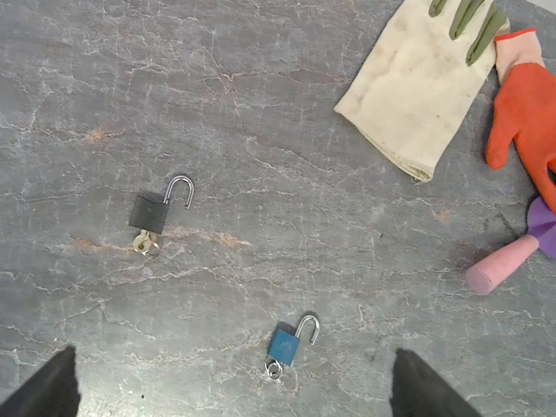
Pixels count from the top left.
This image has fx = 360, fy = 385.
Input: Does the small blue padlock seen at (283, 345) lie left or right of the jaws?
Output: Confirmed: right.
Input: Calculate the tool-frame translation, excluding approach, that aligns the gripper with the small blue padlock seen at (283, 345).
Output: Go 4.9 cm to the right and 20.8 cm down.
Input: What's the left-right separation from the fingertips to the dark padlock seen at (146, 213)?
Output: Just about 8.0 cm to the left.
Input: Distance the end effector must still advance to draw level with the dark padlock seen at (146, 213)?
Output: It's 22.8 cm.
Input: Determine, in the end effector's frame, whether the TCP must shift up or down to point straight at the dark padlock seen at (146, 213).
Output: For pointing at the dark padlock seen at (146, 213), the required vertical shift in the tool frame is down.
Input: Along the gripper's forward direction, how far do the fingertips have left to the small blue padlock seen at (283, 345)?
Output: 17.1 cm from the fingertips.
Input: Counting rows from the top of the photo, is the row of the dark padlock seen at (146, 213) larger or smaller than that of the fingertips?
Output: The row number is smaller for the dark padlock seen at (146, 213).
